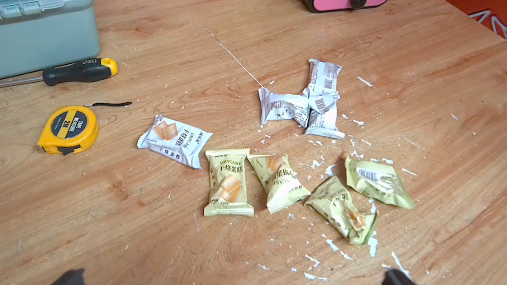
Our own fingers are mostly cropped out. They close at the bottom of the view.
With respect to the gripper tips, the lateral displacement of the screwdriver is 19.0 cm left.
I need to move sideways to line up with the white packet at pixel x=176, y=139, and the move is 6.4 cm left.
Only counting the approach direction, the screwdriver is forward of the fingertip plane by 33.9 cm.
Along the tool axis, the white packet at pixel x=176, y=139 sits beyond the tool tip by 25.2 cm.
